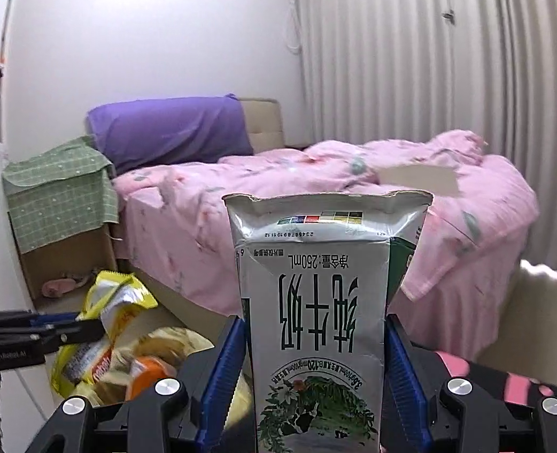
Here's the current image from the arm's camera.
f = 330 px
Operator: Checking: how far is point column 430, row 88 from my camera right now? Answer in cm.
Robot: Estimated at 206 centimetres.
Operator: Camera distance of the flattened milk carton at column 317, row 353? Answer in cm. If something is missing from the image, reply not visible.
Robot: Depth: 11 centimetres.
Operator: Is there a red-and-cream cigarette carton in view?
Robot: no
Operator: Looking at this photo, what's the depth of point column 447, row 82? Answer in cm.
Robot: The depth is 194 centimetres.
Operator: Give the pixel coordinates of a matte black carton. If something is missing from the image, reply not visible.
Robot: not visible
